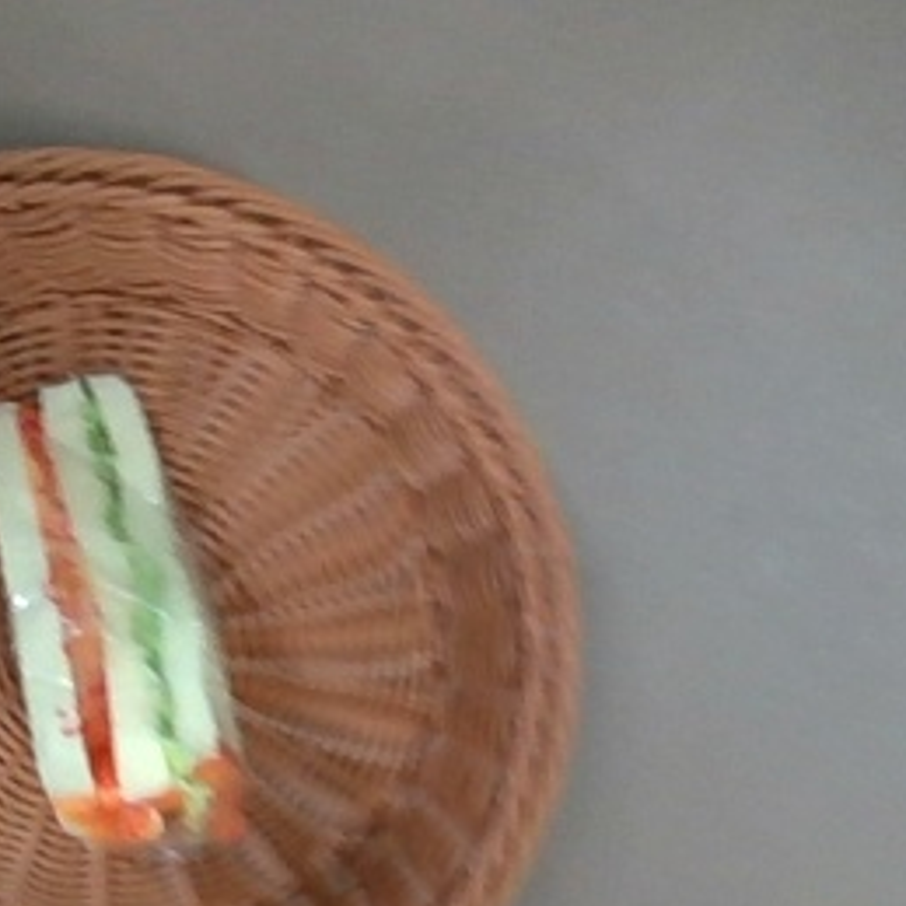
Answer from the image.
- How far is the sandwich from me, looking through this camera (cm)?
= 35.1
- In the real world, how wide is the sandwich (cm)?
= 5.0
